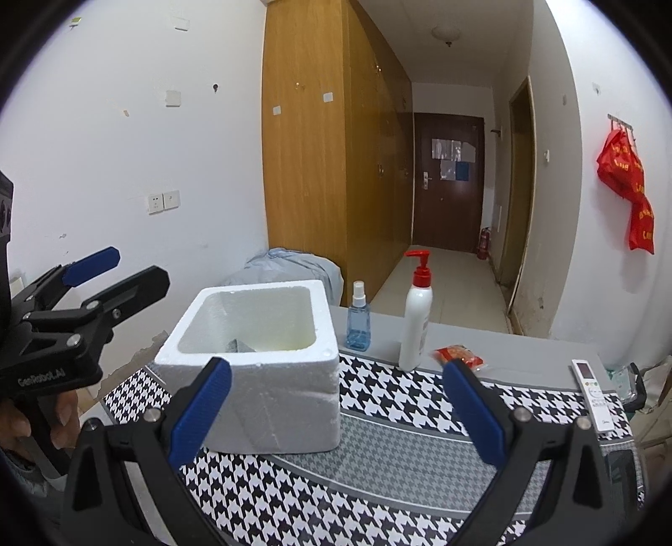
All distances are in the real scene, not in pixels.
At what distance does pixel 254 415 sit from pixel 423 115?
3.986m

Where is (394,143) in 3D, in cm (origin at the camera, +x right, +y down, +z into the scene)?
(57.0, -140.6, 221.9)

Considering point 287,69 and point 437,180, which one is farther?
point 437,180

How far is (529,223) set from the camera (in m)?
1.520

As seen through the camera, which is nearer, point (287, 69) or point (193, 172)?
point (193, 172)

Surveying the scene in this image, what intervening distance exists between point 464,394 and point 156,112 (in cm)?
138.7

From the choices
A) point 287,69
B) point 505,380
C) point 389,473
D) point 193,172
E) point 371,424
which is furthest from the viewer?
point 287,69

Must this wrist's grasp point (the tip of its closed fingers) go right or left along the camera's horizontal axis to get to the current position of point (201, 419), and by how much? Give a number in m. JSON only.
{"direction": "left", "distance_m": 0.051}

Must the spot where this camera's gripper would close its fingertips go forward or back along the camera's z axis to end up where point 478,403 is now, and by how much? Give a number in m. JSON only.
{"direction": "back", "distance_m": 0.054}

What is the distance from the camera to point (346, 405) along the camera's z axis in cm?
34.6

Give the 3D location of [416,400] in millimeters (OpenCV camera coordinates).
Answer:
(120, 172, 345)

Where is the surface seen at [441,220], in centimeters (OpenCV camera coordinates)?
(154.1, -95.9, 348.5)

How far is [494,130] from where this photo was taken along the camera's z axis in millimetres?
2370

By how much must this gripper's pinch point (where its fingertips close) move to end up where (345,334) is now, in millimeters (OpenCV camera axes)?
(17, 62, 381)

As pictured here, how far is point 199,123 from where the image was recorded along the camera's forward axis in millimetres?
998

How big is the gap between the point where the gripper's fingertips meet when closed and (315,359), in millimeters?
86

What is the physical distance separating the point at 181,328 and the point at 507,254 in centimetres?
285.4

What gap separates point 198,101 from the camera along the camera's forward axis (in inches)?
36.84

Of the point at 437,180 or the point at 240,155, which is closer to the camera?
the point at 240,155

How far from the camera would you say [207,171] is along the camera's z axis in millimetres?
1142

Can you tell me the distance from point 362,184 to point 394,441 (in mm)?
1575

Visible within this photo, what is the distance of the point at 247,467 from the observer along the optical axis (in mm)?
246

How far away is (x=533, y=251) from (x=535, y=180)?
54.4 cm

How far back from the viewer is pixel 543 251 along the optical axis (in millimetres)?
1254

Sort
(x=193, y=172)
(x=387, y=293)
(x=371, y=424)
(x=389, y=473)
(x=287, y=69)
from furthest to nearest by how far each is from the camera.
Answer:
(x=387, y=293) > (x=287, y=69) > (x=193, y=172) > (x=371, y=424) > (x=389, y=473)

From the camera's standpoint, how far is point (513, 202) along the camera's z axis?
205.0cm

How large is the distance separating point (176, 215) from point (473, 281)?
2.735 meters
